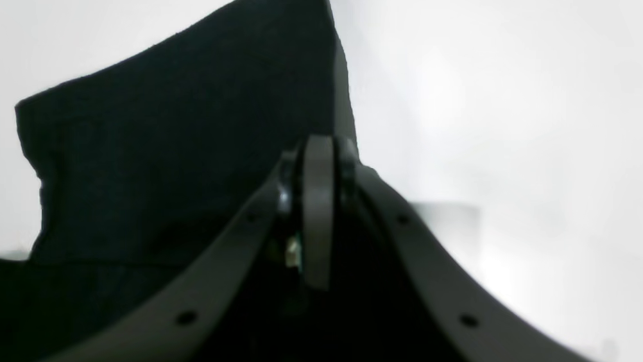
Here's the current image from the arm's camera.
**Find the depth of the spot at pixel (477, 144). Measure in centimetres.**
18.0

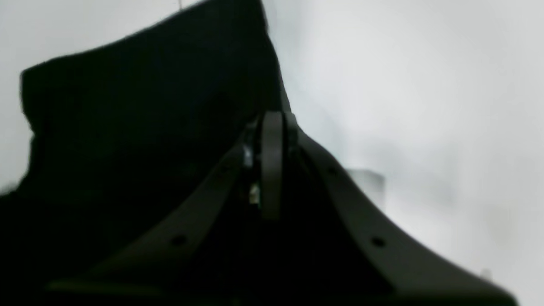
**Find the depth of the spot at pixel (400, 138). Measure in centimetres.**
16.7

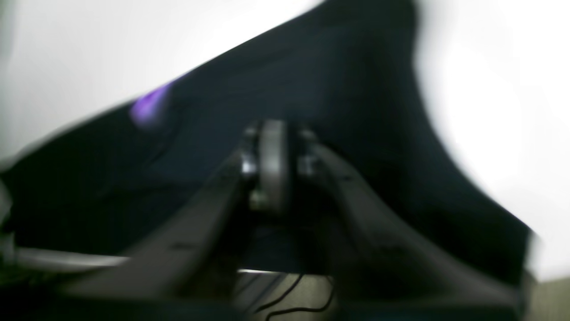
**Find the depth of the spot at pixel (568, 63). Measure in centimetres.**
14.1

